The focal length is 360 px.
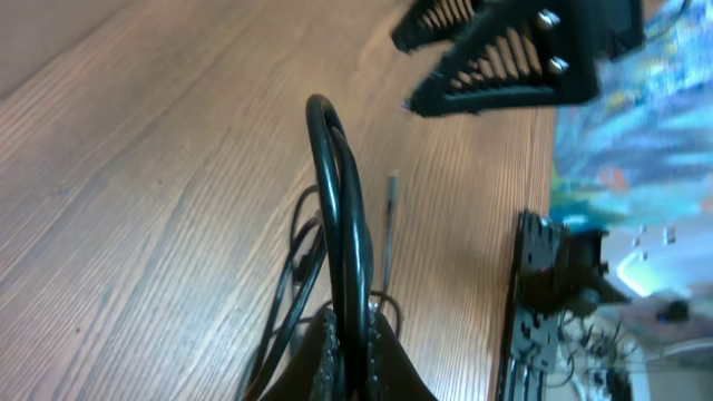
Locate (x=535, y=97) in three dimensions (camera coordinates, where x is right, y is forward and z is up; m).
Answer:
(0.080, 0.161, 0.046)

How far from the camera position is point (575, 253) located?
425 millimetres

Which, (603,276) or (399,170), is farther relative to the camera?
(399,170)

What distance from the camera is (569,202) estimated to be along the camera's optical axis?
1.155 m

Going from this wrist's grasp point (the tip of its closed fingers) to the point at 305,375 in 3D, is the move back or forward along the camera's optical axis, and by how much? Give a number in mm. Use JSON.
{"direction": "back", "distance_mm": 33}

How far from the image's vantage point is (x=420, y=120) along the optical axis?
0.658 m

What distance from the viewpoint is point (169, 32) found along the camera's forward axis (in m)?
0.587

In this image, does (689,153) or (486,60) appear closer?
(486,60)

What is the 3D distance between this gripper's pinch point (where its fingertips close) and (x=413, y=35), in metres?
0.214

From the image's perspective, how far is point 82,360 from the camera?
36.7 cm

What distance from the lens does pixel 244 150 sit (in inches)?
20.79

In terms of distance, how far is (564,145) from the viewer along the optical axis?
3.258 feet

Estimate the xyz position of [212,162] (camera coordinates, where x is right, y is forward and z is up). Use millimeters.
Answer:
(-204, 506, 55)

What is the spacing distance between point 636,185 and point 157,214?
1183mm

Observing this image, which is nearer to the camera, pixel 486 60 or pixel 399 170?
pixel 486 60

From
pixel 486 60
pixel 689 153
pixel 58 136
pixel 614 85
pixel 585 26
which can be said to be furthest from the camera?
pixel 689 153

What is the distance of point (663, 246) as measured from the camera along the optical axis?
1.127 feet

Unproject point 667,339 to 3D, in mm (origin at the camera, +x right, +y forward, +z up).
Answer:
(1255, 1451, -559)

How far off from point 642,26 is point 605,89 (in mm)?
829

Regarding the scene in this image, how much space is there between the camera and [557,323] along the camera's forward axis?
1.658 feet

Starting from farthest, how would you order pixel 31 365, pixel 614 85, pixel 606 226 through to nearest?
pixel 606 226, pixel 614 85, pixel 31 365

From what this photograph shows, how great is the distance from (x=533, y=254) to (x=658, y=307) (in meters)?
1.298

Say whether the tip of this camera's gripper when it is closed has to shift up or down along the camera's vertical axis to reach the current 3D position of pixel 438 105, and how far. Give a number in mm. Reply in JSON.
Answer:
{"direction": "up", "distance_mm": 79}

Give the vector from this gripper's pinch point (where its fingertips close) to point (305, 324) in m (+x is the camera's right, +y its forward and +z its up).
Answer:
(-0.062, 0.346, -0.117)

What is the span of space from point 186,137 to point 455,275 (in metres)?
0.436

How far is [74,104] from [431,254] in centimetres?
54.0

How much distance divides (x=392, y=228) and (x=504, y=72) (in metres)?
0.389
